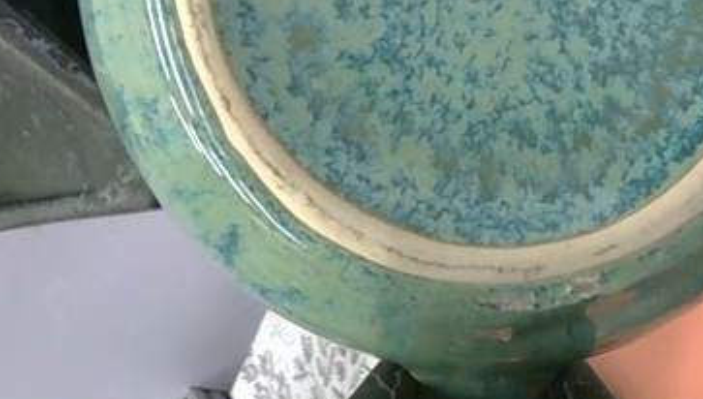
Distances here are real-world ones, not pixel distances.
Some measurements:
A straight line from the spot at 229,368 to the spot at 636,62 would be 67.9cm long.
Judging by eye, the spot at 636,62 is 9.0cm from the camera.
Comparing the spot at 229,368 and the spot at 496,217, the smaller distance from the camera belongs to the spot at 496,217.
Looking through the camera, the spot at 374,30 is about 9.4cm away.
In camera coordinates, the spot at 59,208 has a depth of 14.8cm.
